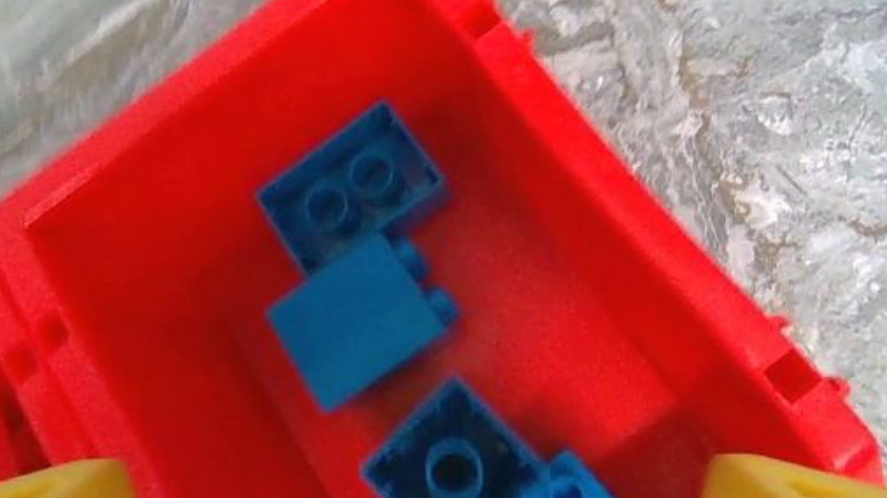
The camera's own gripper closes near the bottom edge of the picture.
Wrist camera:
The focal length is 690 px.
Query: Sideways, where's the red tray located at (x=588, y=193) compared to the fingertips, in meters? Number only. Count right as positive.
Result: 0.034
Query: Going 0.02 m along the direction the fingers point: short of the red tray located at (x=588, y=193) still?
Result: Yes
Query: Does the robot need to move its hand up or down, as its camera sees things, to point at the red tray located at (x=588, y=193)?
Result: up
